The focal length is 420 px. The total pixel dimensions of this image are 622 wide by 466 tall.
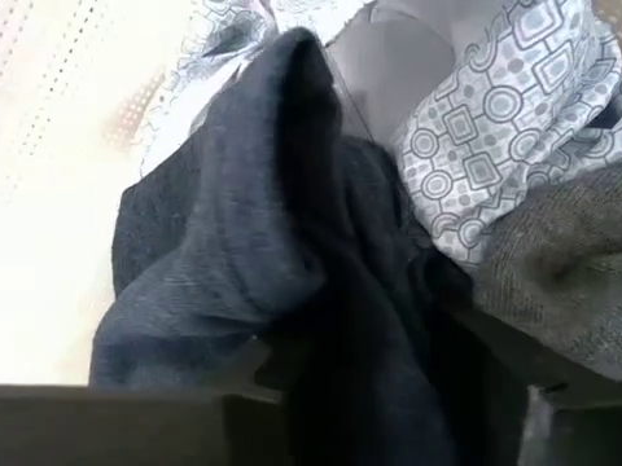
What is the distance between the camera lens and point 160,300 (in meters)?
0.089

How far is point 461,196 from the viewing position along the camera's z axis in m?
0.082

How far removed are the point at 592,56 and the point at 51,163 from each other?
185mm

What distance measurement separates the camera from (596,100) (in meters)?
0.075

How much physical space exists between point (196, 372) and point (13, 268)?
0.151 meters

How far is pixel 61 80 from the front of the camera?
0.505ft

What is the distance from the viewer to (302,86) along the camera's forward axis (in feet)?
0.268

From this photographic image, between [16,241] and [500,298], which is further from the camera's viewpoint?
[16,241]

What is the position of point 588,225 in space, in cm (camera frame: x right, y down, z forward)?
(5.1, -0.1, 7.4)

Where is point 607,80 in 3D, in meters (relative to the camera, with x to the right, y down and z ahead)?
(0.055, -0.028, 0.075)

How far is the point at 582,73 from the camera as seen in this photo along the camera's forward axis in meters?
0.075

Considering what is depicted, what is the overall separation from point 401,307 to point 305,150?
1.45 inches

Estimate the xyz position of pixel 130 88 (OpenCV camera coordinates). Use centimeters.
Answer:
(-7.4, -5.9, 17.5)

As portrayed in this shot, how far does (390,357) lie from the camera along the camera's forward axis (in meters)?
0.077

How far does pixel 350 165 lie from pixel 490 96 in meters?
0.031

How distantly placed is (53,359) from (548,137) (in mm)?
292

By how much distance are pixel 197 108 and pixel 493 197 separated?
0.358ft

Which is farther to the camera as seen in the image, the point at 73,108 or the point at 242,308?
the point at 73,108

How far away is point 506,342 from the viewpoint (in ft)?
0.232

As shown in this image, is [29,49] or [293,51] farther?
[29,49]

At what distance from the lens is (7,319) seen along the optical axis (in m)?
0.212
